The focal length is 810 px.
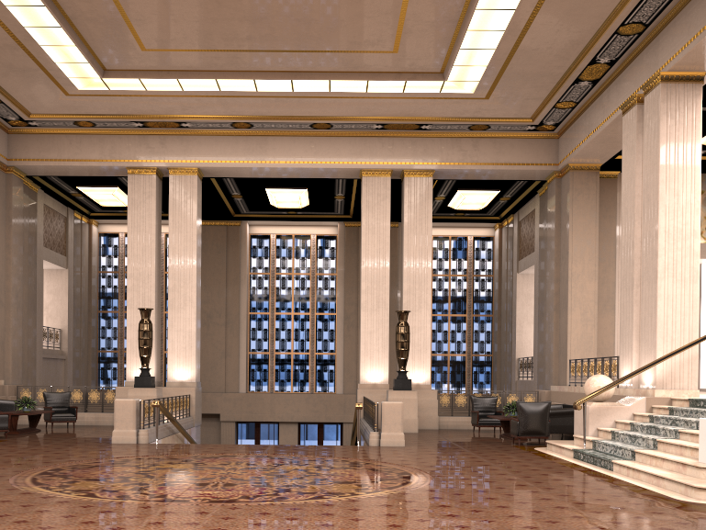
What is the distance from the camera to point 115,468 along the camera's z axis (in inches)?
409

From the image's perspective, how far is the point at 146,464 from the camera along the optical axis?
433 inches

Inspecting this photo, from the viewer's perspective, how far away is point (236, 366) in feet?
86.6

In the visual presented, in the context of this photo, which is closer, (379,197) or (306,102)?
(306,102)

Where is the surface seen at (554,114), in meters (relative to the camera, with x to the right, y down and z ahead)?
(4.55, -3.34, 19.14)

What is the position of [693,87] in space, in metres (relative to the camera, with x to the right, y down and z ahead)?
(5.64, -2.88, 14.21)

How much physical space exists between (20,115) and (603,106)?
1293 cm

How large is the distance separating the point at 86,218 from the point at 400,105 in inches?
496

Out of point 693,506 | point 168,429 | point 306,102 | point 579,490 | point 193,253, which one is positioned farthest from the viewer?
point 193,253

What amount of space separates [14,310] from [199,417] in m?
5.31

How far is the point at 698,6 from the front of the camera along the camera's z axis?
1312cm

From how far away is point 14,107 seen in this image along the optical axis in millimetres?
18685

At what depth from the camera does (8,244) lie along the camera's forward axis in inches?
787

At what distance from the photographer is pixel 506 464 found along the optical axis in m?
11.6

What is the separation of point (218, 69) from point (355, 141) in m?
4.48

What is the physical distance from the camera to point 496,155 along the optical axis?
67.1 ft

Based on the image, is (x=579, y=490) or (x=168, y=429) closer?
(x=579, y=490)

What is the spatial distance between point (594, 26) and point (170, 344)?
458 inches

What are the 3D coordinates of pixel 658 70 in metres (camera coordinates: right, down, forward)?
(5.15, -3.23, 14.49)

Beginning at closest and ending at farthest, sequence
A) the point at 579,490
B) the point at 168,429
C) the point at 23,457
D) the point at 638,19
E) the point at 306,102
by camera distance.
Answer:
the point at 579,490 → the point at 23,457 → the point at 638,19 → the point at 168,429 → the point at 306,102

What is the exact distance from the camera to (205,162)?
20.2 metres

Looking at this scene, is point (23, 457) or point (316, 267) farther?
point (316, 267)

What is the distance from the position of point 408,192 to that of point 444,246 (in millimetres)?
7611
